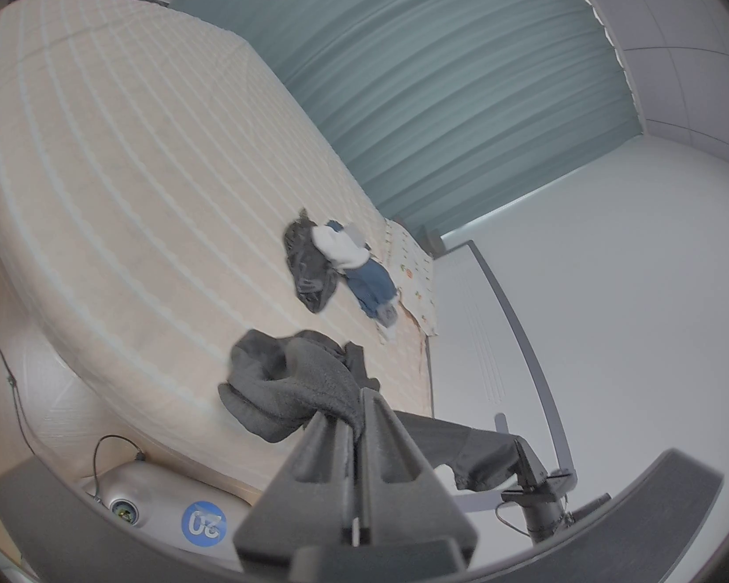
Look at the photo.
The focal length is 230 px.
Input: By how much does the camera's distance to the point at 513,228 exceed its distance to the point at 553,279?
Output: approx. 43.9 cm
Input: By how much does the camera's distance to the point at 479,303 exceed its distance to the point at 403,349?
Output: approx. 18.5 cm
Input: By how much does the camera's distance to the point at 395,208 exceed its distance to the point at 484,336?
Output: approx. 85.3 cm
